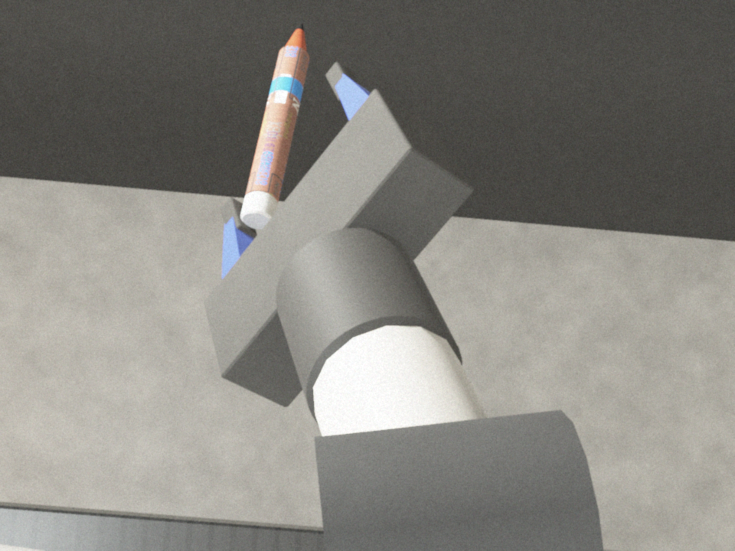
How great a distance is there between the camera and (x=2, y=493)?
1.550 metres

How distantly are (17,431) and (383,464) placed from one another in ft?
4.376

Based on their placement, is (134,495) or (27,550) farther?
(134,495)

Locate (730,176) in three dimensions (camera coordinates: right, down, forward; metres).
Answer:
(0.375, -0.102, 1.232)

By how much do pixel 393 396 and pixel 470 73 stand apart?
0.625 m

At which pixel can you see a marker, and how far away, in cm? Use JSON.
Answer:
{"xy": [276, 133], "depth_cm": 54.2}

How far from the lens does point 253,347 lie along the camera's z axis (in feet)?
1.472

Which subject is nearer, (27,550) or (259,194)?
(259,194)

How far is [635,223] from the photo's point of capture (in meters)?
1.556

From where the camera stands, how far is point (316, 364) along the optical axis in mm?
384

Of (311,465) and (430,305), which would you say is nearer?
(430,305)

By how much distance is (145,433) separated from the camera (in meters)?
1.567

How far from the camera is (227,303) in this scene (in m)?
0.475

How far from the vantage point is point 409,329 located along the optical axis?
1.248ft

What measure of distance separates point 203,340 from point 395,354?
1.238 metres

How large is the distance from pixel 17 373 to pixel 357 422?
1.300 meters

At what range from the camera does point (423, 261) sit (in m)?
1.608

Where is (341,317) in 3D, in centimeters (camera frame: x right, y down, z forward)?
(-0.8, 1.4, 38.7)
